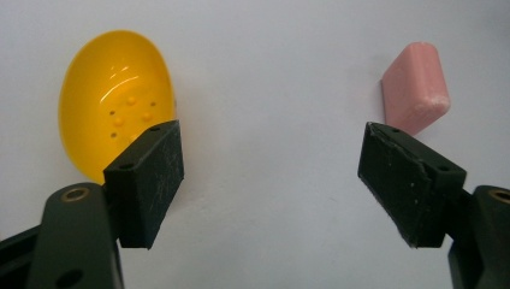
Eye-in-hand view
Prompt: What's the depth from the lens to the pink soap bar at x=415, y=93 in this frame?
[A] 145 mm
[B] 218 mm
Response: B

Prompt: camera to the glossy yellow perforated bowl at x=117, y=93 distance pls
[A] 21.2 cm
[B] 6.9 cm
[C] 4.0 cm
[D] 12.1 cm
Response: A

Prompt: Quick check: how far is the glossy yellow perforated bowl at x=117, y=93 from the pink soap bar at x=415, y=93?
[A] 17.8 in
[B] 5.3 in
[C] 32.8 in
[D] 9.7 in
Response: D

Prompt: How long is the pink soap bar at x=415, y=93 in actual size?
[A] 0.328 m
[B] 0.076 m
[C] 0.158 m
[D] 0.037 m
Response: B

